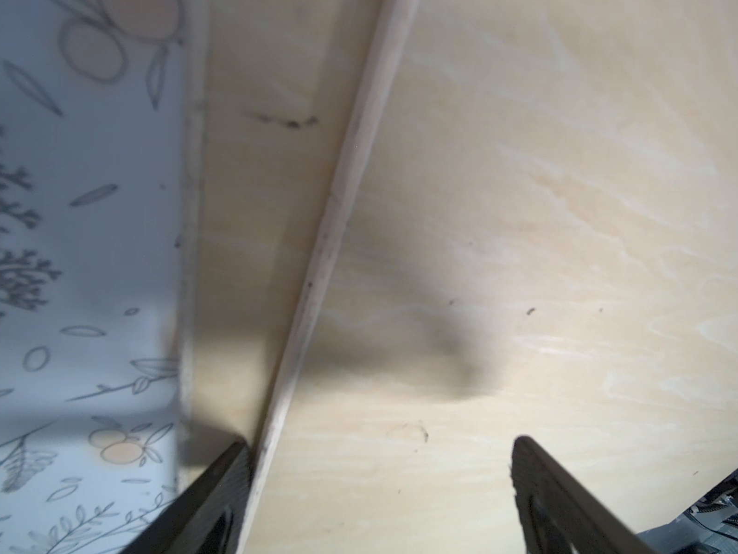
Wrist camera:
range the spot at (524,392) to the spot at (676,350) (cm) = 8.1
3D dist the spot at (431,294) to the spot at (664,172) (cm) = 7.1
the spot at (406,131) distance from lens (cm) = 6.2
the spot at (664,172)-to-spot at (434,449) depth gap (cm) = 4.1
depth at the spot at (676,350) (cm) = 13.7
